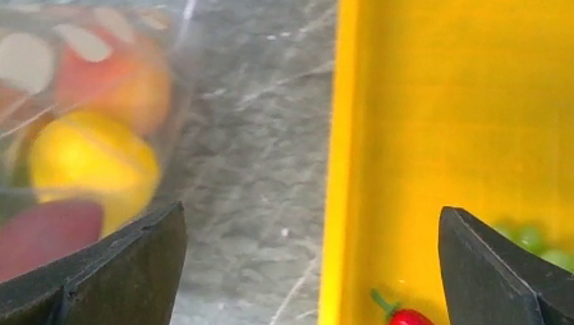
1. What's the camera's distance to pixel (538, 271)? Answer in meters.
0.093 m
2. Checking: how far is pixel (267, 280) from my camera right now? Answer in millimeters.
394 mm
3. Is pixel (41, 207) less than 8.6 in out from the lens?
nope
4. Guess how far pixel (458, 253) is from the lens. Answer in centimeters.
12.3 cm
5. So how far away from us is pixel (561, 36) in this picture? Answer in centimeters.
37.3 cm
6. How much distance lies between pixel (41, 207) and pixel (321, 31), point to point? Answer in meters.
0.226 m
